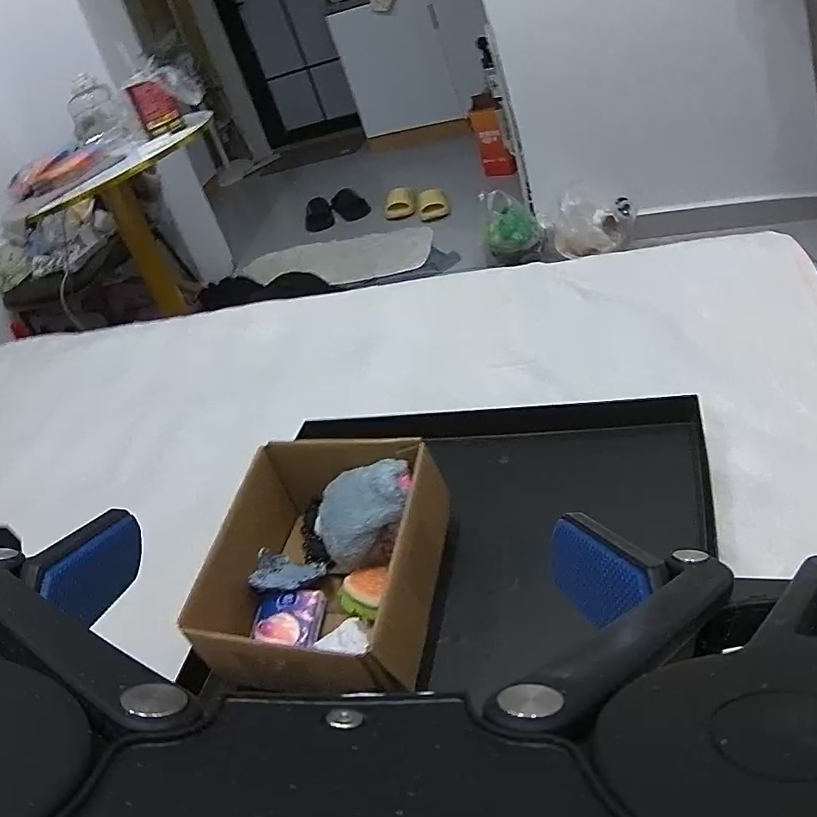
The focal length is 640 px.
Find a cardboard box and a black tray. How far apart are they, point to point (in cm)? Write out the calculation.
Cardboard box: pixel (285, 475), depth ≈ 52.5 cm
Black tray: pixel (629, 463), depth ≈ 47.7 cm
Difference in the image plane ≈ 27.9 cm
Depth difference = 52.5 − 47.7 = 4.8 cm
Distance = √(difference in the image plane² + depth difference²) = √(27.9² + 4.8²) = 28.3 cm
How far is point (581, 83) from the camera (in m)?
1.35
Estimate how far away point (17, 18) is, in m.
1.50
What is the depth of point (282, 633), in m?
0.42
